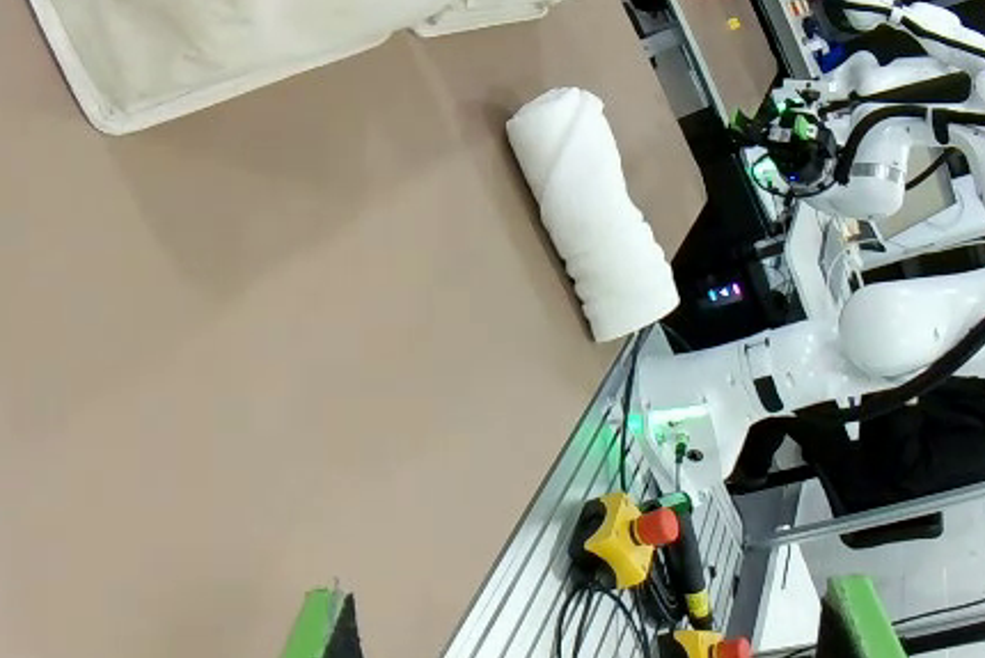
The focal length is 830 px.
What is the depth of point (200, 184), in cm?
38.2
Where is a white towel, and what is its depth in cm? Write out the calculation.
Pixel: (594, 212)
Edges: (544, 95), (641, 328)
Size in the image = √((641 - 544)² + (328 - 95)²) = 252 px
True size ≈ 20.7 cm
Depth = focal length × true size / size in the image = 830 × 20.7 / 252 = 68.2 cm
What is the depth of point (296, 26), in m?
0.34
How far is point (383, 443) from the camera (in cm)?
45.4
